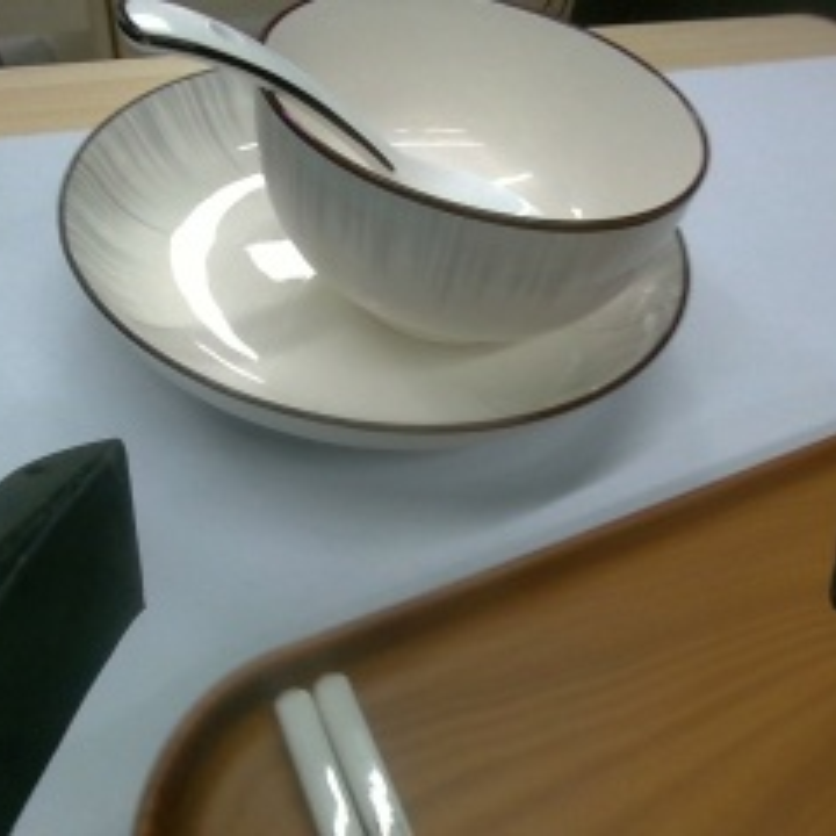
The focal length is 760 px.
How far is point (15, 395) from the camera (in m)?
0.19
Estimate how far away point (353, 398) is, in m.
0.21
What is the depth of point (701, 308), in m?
0.26
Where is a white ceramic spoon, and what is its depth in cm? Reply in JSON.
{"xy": [231, 47], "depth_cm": 15.6}
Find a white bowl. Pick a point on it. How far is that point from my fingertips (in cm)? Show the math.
Where the fingertips would meet: at (472, 468), depth ≈ 11.4 cm
White bowl: at (503, 92), depth ≈ 22.9 cm
Ahead = object depth - fingertip depth = 22.9 - 11.4 = 11.5 cm
Right of the fingertips ≈ 1.9 cm
Down from the fingertips ≈ -10.7 cm
Straight-line distance = √(ahead² + right² + down²) = √(11.5² + 1.9² + (-10.7)²) = 15.8 cm
